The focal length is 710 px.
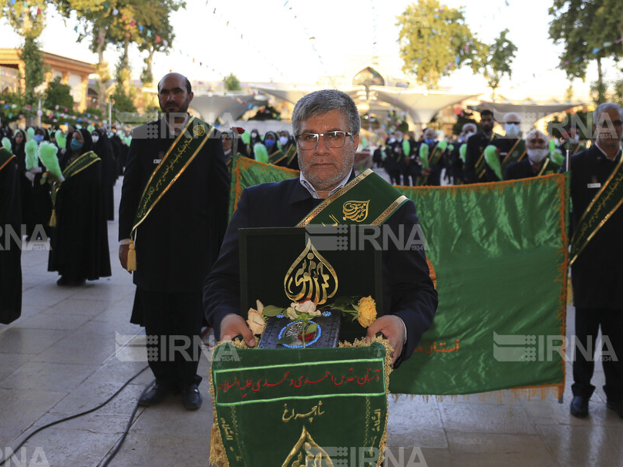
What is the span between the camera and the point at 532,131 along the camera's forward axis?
23.4 ft

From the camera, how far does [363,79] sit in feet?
196

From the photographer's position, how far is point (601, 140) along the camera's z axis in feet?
15.4

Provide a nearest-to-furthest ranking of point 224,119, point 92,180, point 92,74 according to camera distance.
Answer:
point 92,180, point 224,119, point 92,74

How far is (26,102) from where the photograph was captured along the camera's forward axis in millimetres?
34692

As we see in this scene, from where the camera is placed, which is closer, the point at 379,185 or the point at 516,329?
the point at 379,185

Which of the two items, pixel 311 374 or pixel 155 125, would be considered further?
pixel 155 125

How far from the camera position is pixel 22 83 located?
4836 cm

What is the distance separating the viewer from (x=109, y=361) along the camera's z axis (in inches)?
226

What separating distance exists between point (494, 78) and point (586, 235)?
4970 centimetres

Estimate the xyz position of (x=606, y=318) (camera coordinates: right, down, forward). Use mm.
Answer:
(1968, 570, 4649)

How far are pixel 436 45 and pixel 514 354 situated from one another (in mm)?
50143

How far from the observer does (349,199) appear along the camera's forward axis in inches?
93.3

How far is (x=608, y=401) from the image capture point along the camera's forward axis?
15.4 feet

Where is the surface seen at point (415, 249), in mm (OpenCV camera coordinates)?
(357, 54, 2404)

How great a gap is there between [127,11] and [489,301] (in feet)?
136

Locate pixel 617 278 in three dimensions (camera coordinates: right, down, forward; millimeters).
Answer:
(1992, 295, 4510)

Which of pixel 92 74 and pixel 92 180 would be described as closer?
pixel 92 180

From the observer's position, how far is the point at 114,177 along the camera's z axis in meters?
15.6

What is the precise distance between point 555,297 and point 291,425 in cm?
316

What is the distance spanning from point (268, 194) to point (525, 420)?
2929 mm

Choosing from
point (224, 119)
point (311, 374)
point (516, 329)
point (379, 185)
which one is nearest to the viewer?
point (311, 374)

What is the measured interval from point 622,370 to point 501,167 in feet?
19.3
